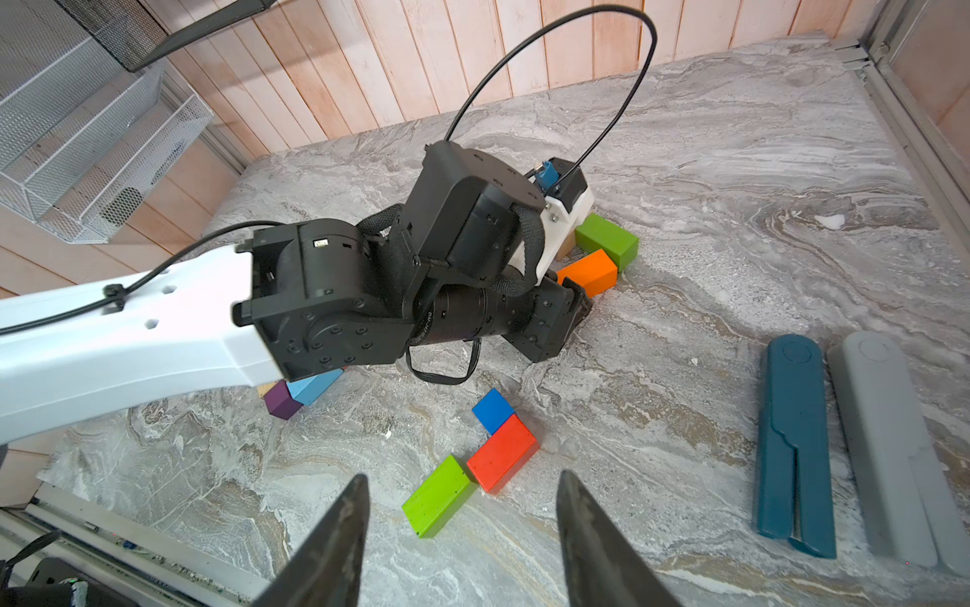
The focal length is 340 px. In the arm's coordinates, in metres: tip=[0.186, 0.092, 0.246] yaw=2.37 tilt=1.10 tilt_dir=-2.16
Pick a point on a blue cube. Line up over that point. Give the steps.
Blue cube: at (493, 412)
Going straight down, the gripper lands at: (564, 531)
Error right in the image ≈ -0.048 m
Error up in the image ≈ 0.087 m
Image right, in the arm's axes = (cos(yaw), sin(yaw)) = (cos(2.37), sin(2.37)) = (-0.717, 0.697)
Image up, in the arm's axes = (-sin(yaw), cos(yaw)) = (-0.697, -0.717)
Move = error right * image right + error up * image up = -0.048 * (-0.717, 0.697) + 0.087 * (-0.697, -0.717) = (-0.026, -0.096) m
Target = tip + move = (0.186, 0.092) + (-0.026, -0.096) = (0.160, -0.004) m
Distance to move = sqrt((-0.026)^2 + (-0.096)^2) = 0.099 m
Lined up before the move (within 0.02 m)? 0.099 >= 0.02, so no
